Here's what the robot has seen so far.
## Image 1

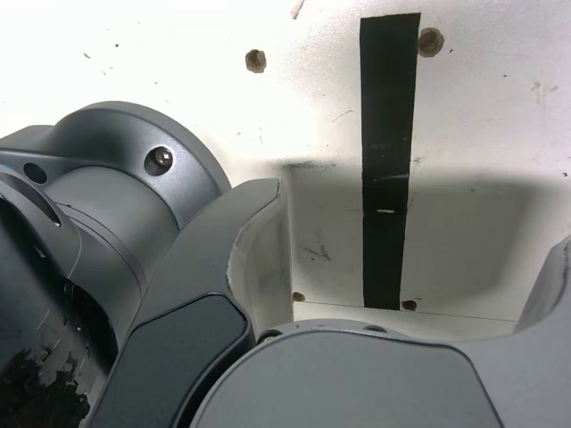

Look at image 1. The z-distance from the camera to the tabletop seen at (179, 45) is 0.140 m.
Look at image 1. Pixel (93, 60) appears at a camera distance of 0.152 m.
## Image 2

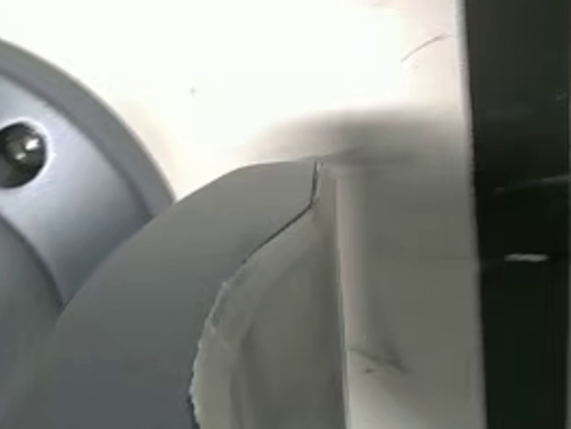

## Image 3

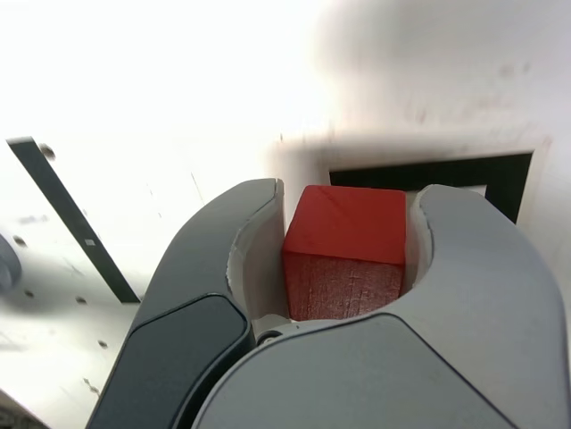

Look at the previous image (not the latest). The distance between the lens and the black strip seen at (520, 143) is 0.161 m.
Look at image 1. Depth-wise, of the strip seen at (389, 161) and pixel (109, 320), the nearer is pixel (109, 320).
